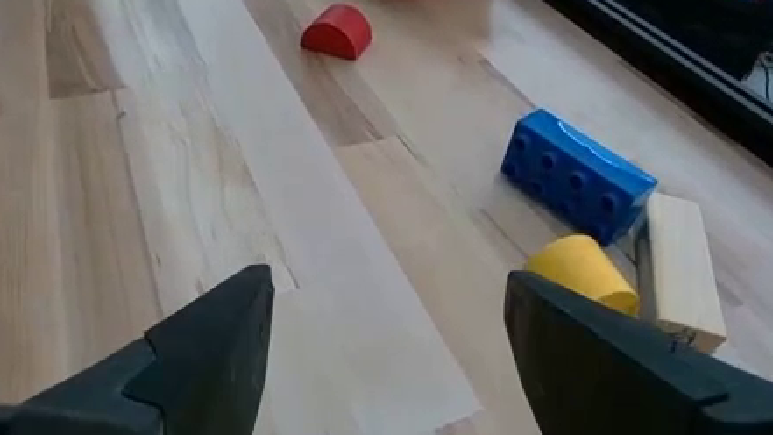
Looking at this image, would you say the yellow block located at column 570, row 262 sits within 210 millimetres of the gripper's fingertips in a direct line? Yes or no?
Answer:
yes
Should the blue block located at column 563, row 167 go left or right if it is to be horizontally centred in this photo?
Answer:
left
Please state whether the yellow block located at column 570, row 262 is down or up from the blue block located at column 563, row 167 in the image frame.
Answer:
down
